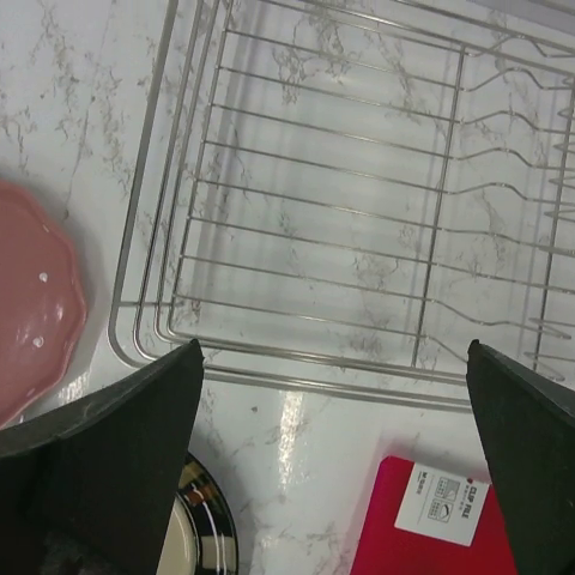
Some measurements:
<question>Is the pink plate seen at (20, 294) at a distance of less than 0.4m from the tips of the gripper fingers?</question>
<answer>Yes.</answer>
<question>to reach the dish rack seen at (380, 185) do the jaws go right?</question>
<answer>Yes.</answer>
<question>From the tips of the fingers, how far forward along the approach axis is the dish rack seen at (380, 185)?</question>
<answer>Roughly 250mm.</answer>
